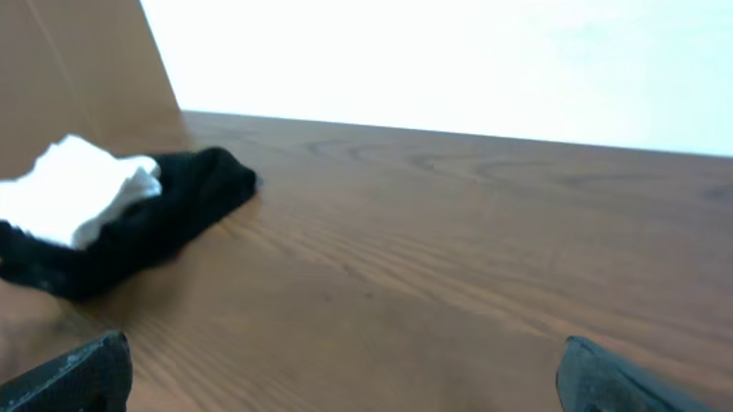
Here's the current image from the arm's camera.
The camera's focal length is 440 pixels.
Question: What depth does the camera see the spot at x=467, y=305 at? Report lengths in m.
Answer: 0.375 m

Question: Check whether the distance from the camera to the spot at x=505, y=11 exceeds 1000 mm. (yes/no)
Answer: No

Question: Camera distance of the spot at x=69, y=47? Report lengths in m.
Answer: 0.864 m

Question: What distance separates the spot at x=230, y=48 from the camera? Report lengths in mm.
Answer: 873 mm

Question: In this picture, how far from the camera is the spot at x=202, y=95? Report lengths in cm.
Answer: 100.1 cm

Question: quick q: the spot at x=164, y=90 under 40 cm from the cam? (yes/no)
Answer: No

